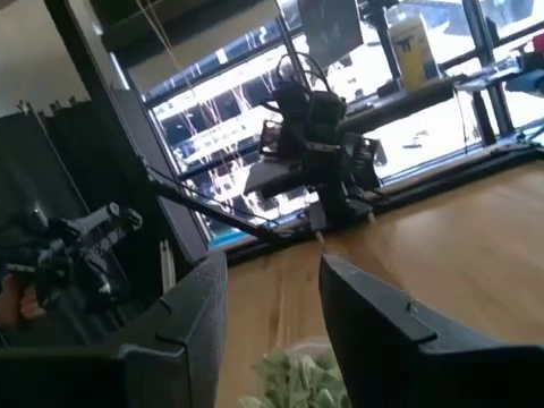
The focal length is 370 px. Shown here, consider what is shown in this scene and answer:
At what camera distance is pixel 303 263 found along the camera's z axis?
67.0cm

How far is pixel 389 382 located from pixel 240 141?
354.2 centimetres

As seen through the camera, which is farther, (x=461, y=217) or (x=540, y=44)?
(x=540, y=44)

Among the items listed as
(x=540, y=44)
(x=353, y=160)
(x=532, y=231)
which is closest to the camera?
(x=532, y=231)

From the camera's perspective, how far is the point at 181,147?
3627 mm

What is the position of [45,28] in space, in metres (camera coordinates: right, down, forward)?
(-1.644, -1.275, 2.538)

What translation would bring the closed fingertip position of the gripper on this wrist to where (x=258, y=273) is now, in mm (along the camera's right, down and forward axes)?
(-28, 115, 599)

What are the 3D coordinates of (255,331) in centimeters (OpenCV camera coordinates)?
(-2.4, 17.7, 51.2)

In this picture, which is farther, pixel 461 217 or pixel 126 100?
pixel 126 100

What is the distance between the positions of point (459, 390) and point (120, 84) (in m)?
3.969

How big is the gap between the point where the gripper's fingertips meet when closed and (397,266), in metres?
0.469

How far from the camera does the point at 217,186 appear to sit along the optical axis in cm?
363.9

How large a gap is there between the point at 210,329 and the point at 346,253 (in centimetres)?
58.5

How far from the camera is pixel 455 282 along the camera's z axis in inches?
17.80

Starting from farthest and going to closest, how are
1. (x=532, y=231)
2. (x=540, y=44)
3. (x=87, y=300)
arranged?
(x=540, y=44) > (x=87, y=300) > (x=532, y=231)

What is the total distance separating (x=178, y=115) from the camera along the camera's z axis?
3.567 metres

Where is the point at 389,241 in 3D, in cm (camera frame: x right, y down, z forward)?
(19.1, 6.2, 62.3)

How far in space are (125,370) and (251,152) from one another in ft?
11.620

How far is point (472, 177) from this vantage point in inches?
28.51

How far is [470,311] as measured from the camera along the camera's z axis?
1.303ft

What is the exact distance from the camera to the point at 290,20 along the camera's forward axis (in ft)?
10.710

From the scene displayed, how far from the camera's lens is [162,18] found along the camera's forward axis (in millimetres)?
3382

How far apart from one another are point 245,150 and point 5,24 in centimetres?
206.0

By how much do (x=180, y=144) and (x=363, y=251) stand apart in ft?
10.636

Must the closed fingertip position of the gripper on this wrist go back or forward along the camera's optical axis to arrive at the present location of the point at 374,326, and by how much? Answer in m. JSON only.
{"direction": "back", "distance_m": 0.037}

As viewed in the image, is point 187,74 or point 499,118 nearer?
point 499,118

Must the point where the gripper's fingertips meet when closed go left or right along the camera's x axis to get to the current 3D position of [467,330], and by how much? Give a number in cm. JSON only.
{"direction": "right", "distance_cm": 3.2}
